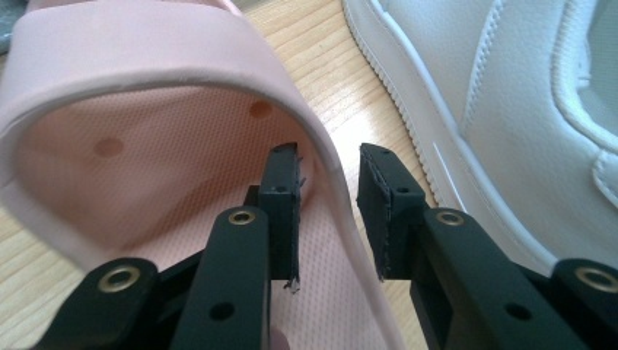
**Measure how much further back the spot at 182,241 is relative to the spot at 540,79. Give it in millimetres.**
32 mm

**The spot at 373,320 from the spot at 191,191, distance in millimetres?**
92 mm

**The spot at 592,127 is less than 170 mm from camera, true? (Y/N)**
Y

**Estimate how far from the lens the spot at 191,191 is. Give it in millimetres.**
140 mm

